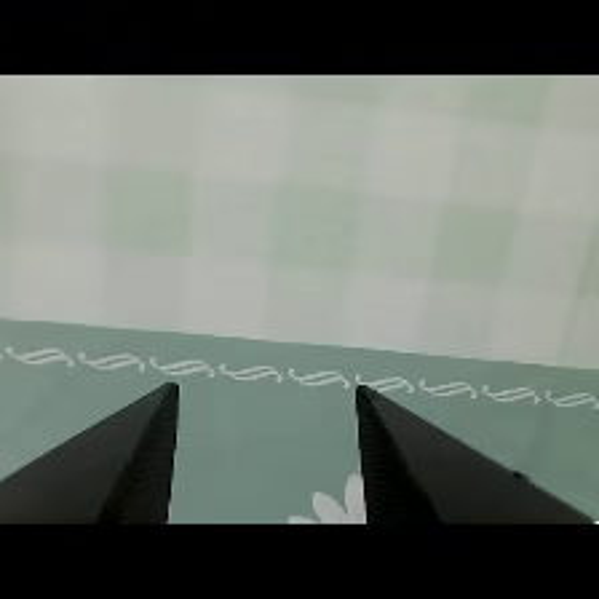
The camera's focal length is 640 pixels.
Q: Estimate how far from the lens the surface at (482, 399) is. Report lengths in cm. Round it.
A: 34 cm.
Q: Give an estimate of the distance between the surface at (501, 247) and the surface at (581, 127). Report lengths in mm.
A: 65 mm.
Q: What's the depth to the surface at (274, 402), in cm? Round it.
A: 33 cm.
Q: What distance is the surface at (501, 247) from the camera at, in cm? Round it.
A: 31 cm.
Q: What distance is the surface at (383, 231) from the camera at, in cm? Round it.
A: 31 cm.
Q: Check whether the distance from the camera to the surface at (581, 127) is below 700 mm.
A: Yes.
